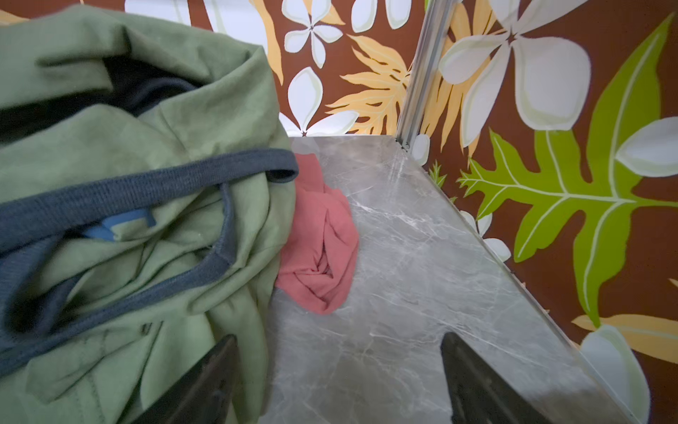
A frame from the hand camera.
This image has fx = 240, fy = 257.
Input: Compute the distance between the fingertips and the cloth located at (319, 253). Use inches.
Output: Estimated at 5.5 inches.
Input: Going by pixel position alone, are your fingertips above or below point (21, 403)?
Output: The fingertips appear above point (21, 403) in the frame.
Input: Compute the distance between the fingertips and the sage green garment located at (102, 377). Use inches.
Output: Estimated at 5.0 inches.
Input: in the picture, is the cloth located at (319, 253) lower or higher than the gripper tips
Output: In the picture, the cloth located at (319, 253) appears higher than the gripper tips.
